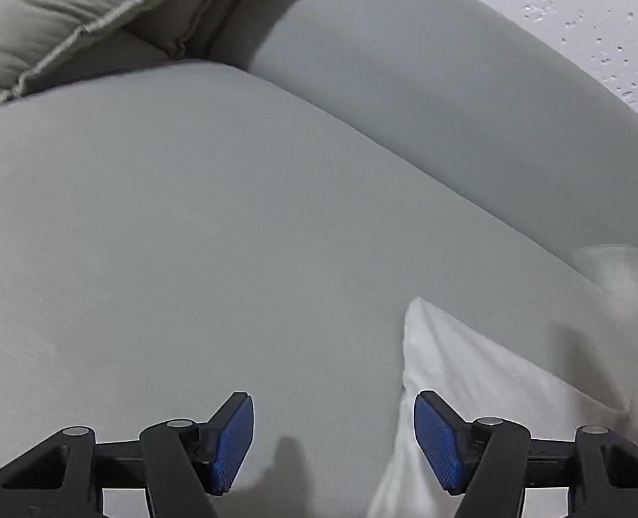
> Find the grey sofa and give the pixel.
(143, 247)
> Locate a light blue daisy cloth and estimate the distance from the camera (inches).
I'd need a view that shows the light blue daisy cloth, and this one doesn't.
> depth from camera for pixel (529, 368)
Measure in inches.
Roughly 14.2 inches.
> Any white cloth in view?
Yes.
> Estimate the extra distance from the camera to pixel (327, 127) compared with pixel (139, 83). Measure in inches.
Roughly 3.7 inches.
